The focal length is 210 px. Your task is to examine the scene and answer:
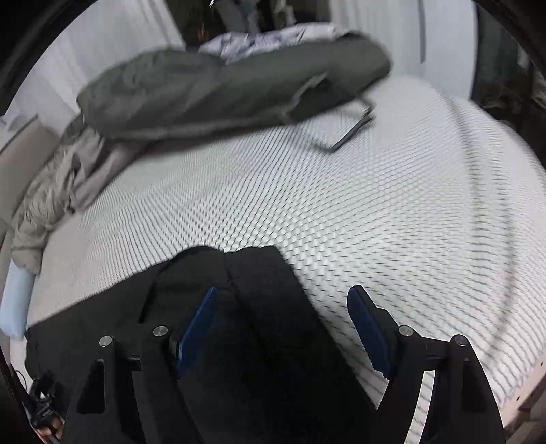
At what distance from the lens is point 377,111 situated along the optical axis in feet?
1.233

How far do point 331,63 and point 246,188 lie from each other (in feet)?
1.118

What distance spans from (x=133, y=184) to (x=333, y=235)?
0.517 m

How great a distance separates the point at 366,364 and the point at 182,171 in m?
0.464

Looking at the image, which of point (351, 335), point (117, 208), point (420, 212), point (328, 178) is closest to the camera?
point (351, 335)

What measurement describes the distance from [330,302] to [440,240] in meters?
0.157

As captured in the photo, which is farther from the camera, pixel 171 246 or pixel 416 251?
pixel 171 246

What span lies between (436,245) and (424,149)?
199mm

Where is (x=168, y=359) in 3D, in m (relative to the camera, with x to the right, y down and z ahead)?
(-0.042, 0.049, 0.059)

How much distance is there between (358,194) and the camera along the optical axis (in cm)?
26.3

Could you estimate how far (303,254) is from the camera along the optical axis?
233mm

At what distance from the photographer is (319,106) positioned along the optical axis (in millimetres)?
382

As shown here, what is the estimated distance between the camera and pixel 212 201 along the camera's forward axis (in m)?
0.322

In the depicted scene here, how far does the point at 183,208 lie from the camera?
0.331m

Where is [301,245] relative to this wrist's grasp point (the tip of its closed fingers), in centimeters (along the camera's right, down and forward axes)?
(2.5, -1.7, 11.1)

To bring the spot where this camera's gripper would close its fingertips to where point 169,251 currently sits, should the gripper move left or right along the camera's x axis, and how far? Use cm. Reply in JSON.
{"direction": "left", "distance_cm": 16.5}

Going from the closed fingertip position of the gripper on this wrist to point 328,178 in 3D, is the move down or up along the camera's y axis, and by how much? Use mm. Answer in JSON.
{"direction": "up", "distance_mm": 111}

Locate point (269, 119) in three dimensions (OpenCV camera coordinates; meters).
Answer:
(-0.021, -0.229, 0.394)

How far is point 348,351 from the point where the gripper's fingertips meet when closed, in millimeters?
104

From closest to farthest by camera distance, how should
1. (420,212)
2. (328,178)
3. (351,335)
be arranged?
(351,335) → (420,212) → (328,178)

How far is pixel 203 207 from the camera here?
12.54 inches

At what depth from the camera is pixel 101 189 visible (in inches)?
20.14

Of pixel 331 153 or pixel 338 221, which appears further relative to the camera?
pixel 331 153

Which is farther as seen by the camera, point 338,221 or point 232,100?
point 232,100

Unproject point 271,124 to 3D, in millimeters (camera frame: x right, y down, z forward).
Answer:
(-17, -228, 415)

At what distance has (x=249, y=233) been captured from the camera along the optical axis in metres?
0.266

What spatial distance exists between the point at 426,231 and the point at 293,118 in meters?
0.325
